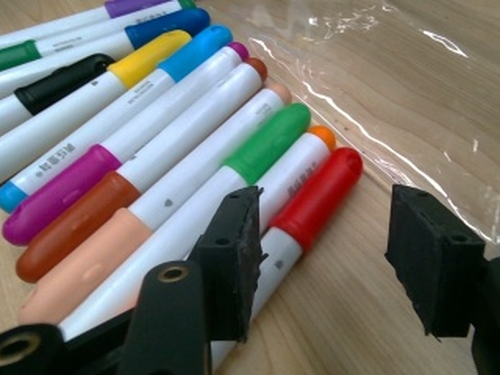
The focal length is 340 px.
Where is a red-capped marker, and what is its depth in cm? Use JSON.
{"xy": [299, 222], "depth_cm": 12.4}
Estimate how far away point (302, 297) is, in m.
0.122
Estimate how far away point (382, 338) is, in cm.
11.4
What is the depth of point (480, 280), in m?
0.068
